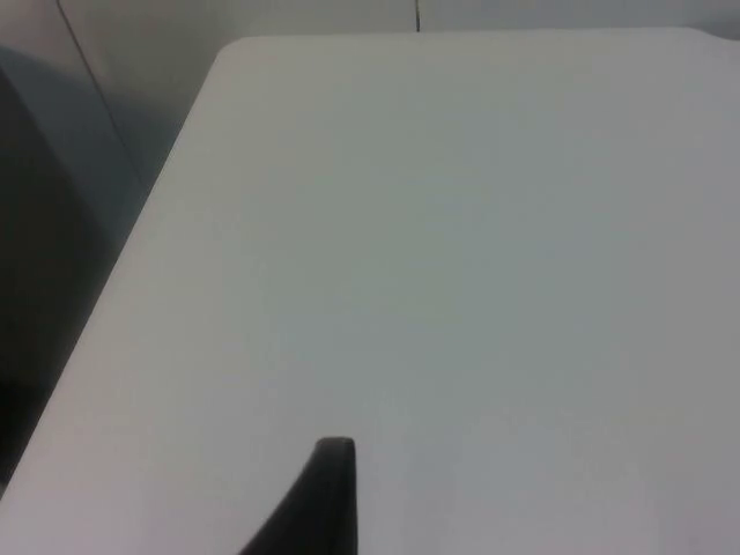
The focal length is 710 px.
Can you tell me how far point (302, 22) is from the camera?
2.413 ft

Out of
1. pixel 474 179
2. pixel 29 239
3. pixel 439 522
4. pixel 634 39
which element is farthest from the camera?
pixel 29 239

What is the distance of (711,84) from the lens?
2.092ft

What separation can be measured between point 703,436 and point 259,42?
56.6 centimetres

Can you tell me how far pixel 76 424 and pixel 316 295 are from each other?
0.574 feet

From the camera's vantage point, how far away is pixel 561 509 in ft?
1.305

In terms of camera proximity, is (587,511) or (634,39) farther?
(634,39)

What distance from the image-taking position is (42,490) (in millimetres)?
407

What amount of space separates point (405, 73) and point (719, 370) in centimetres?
39.8

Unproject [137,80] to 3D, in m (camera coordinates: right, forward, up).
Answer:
(-0.268, 0.808, 0.237)

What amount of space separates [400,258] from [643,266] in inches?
6.80

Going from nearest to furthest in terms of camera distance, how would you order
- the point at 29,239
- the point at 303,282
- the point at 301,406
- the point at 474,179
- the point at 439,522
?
1. the point at 439,522
2. the point at 301,406
3. the point at 303,282
4. the point at 474,179
5. the point at 29,239

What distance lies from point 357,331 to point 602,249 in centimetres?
19.1

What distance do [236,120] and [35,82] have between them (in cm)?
32.4

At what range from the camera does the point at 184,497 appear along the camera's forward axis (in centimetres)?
40.1

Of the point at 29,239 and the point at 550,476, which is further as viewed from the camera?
the point at 29,239

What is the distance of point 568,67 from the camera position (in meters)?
0.673

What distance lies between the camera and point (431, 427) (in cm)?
43.6

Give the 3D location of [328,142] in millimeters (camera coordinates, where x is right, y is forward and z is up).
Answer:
(-40, 623, 130)

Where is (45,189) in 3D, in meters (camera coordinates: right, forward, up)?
(-0.423, 0.921, 0.131)

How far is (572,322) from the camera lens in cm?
48.0

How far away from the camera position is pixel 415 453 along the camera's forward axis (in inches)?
16.64

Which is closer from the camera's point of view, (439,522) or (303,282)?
(439,522)
